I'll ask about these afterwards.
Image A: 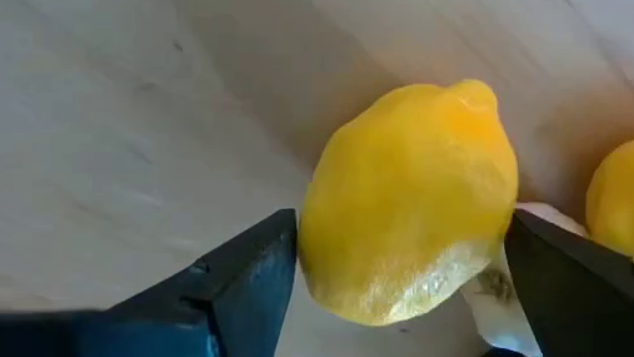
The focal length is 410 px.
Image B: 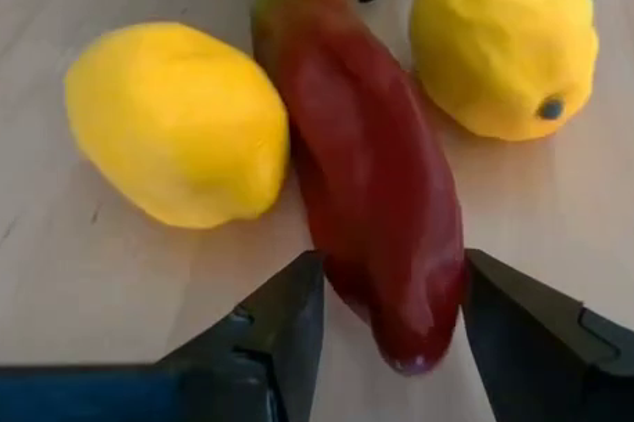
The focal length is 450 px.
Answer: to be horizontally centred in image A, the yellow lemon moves left.
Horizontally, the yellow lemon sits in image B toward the left.
